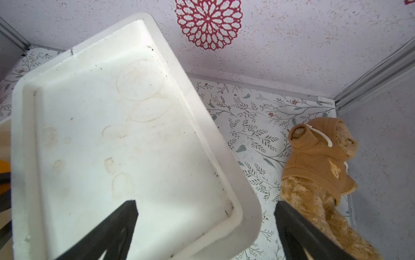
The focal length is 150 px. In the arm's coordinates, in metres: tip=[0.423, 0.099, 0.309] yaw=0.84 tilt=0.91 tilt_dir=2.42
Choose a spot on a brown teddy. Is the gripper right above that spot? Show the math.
Brown teddy: pixel (319, 171)
Going straight down, the gripper lands at: (206, 207)
Error right in the image ≈ 0.228 m
Error up in the image ≈ 0.059 m
Image right, in the arm's axes = (cos(yaw), sin(yaw)) = (cos(0.84), sin(0.84)) = (0.667, 0.745)
Image up, in the arm's axes = (-sin(yaw), cos(yaw)) = (-0.745, 0.667)
Move = error right × image right + error up × image up = 0.228 × (0.667, 0.745) + 0.059 × (-0.745, 0.667) = (0.108, 0.209) m
New position = tip + move = (0.423, 0.099) + (0.108, 0.209) = (0.531, 0.308) m
Length of the move = √(0.108² + 0.209²) = 0.235 m
Lined up (within 0.02 m)? 0.235 ≥ 0.02, so no
